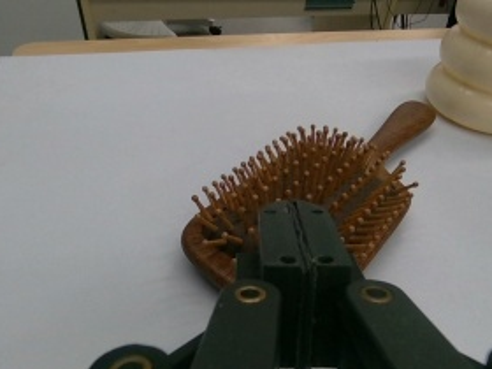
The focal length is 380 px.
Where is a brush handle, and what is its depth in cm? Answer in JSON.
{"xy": [410, 118], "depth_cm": 28.8}
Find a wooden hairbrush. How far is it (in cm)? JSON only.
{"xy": [320, 166], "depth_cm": 19.6}
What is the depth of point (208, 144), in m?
0.272
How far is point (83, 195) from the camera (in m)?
0.223
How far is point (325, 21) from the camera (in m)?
1.606
